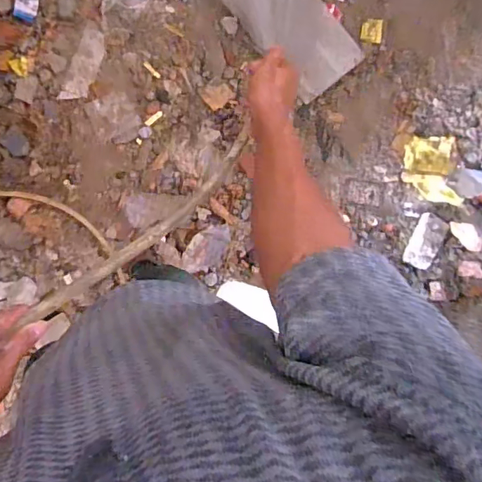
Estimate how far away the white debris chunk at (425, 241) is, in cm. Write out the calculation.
Edge pixels: (438, 217), (411, 267)
True size ~ 16.1 cm
Apparent size = sqrt((438 - 411)**2 + (267 - 217)**2) = 57 px
Focal length ~ 480 px
Depth = focal length * true size / apparent size = 480 * 16.1 / 57 = 135.6 cm
